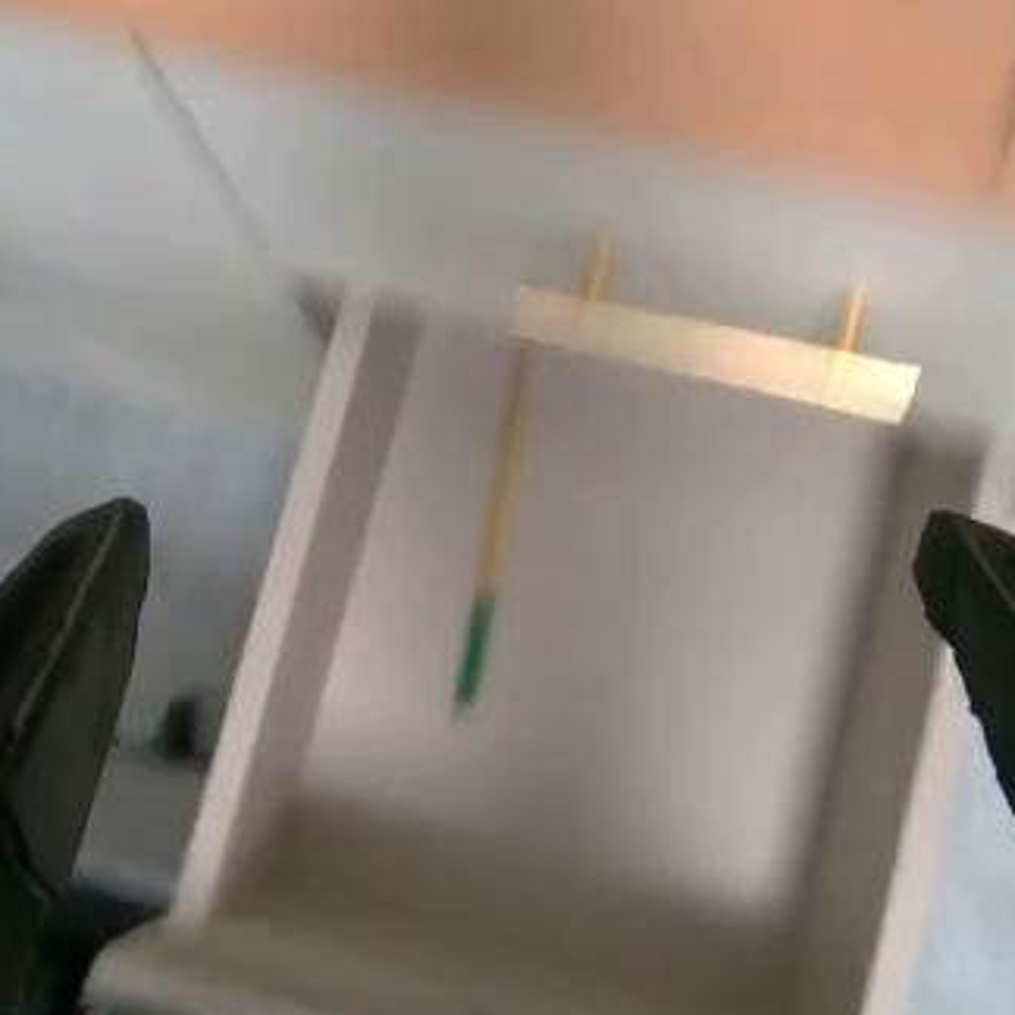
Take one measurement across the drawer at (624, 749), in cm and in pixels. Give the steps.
Real span ≈ 35.7 cm
Edges: (246, 653), (937, 830)
Span in the image = sqrt((937 - 246)^2 + (830 - 653)^2) = 713 px
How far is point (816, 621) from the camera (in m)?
0.627
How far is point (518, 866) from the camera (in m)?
0.632
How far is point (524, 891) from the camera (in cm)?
63.0
